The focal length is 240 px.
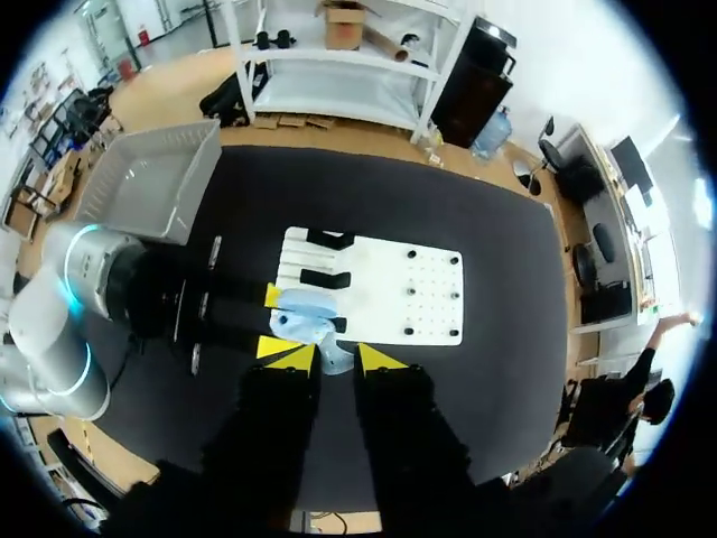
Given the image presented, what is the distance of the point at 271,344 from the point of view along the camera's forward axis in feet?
0.596

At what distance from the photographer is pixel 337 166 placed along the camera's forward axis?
1.356 ft

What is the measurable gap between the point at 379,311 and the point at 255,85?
1.750 m

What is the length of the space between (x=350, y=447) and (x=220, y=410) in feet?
0.661

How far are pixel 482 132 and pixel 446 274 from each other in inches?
63.34

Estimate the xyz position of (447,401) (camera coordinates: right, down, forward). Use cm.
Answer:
(16.7, 22.8, 30.9)

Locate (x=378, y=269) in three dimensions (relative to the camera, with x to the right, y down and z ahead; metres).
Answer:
(0.051, 0.012, 0.356)

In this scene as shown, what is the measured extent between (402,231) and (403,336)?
0.561 feet

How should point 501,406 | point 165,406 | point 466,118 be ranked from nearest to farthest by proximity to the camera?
1. point 165,406
2. point 501,406
3. point 466,118

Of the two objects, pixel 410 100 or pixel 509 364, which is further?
pixel 410 100

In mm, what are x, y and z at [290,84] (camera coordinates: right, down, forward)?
(-388, -1279, 1333)

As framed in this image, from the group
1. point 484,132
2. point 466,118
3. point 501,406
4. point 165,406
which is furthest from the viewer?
point 484,132

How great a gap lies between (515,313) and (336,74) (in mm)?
1901

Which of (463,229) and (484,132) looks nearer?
(463,229)

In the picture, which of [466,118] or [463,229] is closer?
[463,229]

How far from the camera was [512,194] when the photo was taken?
0.462 m

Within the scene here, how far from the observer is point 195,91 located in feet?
4.958

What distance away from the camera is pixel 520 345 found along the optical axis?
1.147 feet

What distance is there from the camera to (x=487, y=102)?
1.047 meters

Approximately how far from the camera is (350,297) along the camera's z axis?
33.8cm

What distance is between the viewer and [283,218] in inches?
14.55

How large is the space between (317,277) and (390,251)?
12.4cm

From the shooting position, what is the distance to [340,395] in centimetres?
29.8
